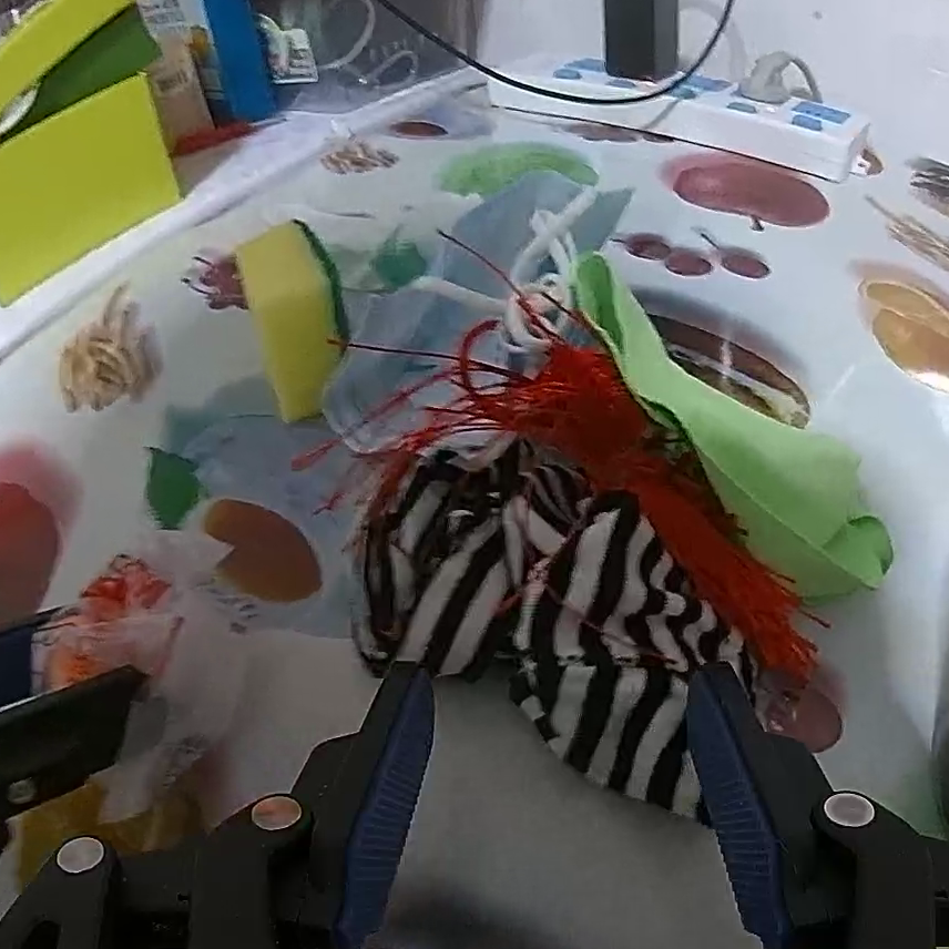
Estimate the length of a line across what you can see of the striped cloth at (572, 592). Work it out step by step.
Physical size ≈ 5.0 cm
Endpoints: (516, 702), (623, 494)
Size in the image = sqrt((623 - 516)^2 + (702 - 494)^2) = 234 px
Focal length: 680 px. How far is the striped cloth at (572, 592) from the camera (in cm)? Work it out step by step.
Distance = focal length * physical size / size in the image = 680 * 5.0 / 234 = 14.5 cm
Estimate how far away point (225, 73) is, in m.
0.41
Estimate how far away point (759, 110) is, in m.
0.35
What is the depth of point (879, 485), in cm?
19.1
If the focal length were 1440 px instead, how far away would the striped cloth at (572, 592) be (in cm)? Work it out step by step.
Distance = focal length * physical size / size in the image = 1440 * 5.0 / 234 = 30.8 cm
